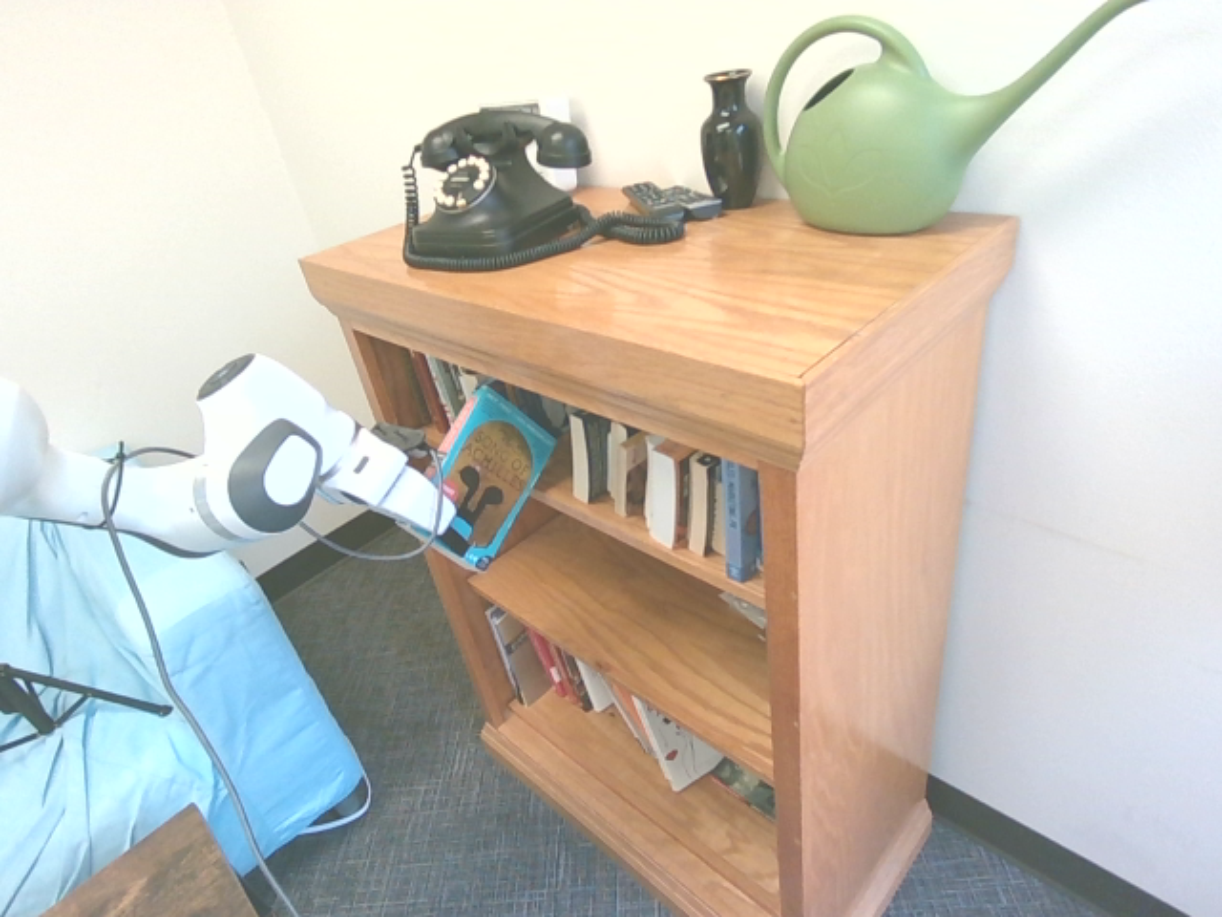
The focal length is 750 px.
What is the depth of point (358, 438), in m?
0.790
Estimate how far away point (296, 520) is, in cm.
70.4
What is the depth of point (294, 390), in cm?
73.6
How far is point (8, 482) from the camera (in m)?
0.520
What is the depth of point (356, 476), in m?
0.773
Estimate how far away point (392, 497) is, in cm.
77.5
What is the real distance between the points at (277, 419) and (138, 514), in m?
0.152
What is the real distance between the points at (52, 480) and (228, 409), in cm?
14.4
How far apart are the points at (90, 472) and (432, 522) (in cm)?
30.5
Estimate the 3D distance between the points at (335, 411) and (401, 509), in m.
0.124
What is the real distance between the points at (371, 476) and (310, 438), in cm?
7.3
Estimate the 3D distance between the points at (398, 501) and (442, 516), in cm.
5.2
